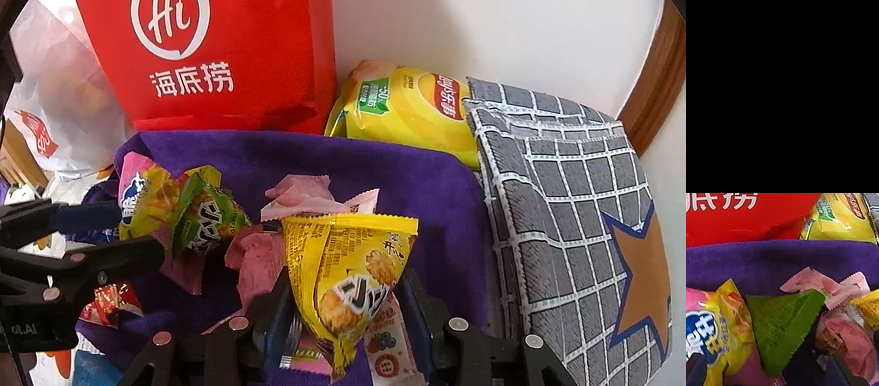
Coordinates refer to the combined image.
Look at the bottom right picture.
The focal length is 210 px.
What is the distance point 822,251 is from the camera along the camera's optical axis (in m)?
0.239

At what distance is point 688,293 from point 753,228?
95 mm

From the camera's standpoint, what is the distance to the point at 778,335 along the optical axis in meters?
0.140

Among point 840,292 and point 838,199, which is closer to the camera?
point 840,292

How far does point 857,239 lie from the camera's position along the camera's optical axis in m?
0.272

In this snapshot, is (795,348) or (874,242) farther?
(874,242)

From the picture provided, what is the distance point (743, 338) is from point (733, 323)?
0.012m

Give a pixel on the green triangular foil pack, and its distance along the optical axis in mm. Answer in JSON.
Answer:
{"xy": [781, 325], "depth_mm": 140}

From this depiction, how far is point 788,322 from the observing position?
0.451 feet

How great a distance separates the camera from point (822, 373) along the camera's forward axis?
18.7 centimetres

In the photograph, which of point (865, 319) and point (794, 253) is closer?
point (865, 319)

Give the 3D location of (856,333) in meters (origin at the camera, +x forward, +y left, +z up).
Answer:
(0.164, -0.062, -0.036)

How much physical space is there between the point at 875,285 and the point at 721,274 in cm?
19.2

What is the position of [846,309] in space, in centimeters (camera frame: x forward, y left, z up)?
(18.5, -5.9, -1.8)

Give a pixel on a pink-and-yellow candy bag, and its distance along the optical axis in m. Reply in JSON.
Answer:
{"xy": [699, 327], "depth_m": 0.120}

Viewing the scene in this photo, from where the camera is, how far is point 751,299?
0.179 meters

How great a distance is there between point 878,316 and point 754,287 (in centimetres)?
12.2

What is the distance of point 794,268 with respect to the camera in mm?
234

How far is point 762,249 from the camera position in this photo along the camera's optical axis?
0.682 ft
